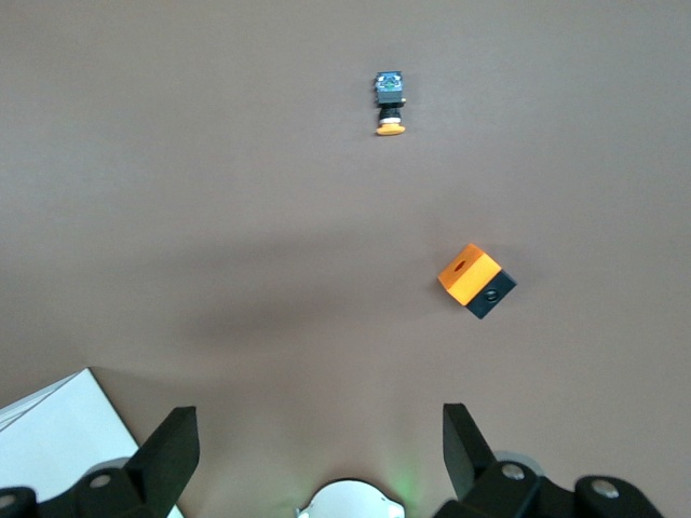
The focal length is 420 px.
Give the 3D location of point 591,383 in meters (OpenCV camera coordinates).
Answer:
(0.394, 0.199, 0.671)

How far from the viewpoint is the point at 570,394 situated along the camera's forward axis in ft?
2.218

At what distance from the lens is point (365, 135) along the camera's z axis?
592 millimetres

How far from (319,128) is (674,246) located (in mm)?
552

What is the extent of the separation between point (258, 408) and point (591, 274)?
569 millimetres

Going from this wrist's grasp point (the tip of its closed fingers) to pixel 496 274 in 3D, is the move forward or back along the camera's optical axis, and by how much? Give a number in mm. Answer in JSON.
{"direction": "forward", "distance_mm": 393}

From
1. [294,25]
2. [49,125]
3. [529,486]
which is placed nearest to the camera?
[529,486]

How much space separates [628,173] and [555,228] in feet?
0.411

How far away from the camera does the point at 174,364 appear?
681 mm

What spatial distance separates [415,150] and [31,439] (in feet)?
2.088

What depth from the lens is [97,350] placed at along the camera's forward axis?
0.679 m

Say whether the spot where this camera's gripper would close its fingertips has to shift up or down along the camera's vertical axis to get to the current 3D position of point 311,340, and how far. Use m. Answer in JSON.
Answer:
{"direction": "down", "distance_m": 0.067}

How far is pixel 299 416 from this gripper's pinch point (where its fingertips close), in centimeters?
57.5

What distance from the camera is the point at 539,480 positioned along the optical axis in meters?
0.102

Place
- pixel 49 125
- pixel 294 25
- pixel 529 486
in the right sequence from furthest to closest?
pixel 49 125, pixel 294 25, pixel 529 486

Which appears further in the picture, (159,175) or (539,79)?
(159,175)

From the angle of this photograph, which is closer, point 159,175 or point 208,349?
point 159,175

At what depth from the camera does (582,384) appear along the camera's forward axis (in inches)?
26.43

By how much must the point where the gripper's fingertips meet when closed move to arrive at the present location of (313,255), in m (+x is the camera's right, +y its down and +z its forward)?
(-0.041, -0.068, 0.470)

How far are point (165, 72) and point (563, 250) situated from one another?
0.629 m

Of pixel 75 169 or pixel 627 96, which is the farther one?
pixel 75 169

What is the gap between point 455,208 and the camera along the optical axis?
612mm

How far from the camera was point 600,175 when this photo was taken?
59.5cm

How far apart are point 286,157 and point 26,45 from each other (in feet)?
1.273

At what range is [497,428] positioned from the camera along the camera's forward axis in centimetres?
69.4

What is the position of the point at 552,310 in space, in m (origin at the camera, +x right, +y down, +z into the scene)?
(0.316, 0.077, 0.643)

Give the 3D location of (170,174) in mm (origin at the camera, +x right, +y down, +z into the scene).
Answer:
(-261, -127, 611)
